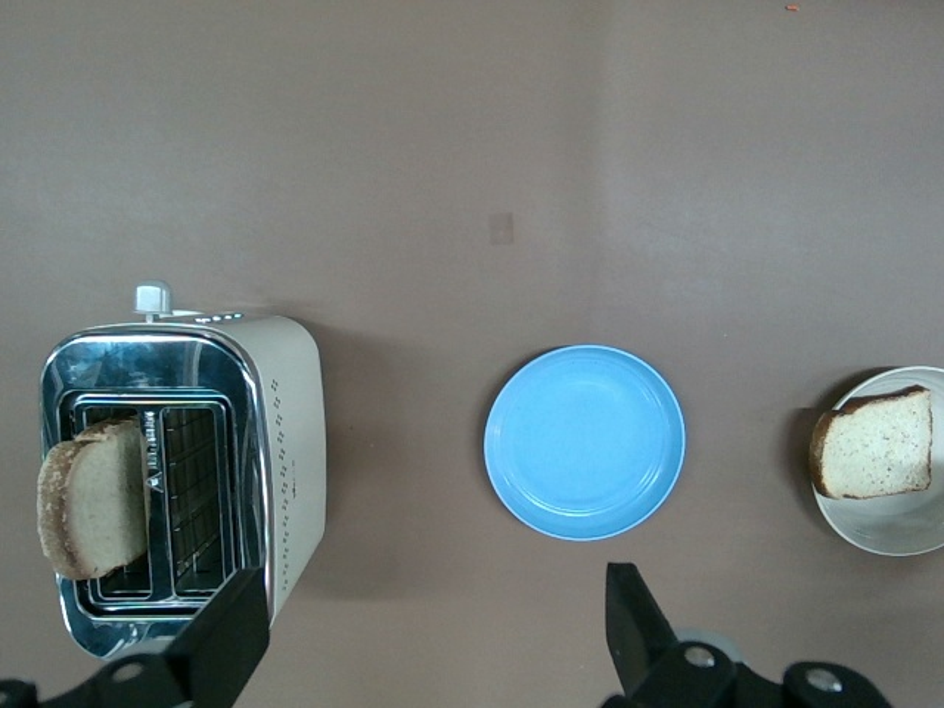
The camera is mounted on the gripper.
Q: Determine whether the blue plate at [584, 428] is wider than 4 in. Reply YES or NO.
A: YES
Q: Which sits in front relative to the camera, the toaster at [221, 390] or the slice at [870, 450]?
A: the toaster
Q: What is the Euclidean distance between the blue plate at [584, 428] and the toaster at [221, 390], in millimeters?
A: 342 mm
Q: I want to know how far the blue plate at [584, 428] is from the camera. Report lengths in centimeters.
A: 57 cm
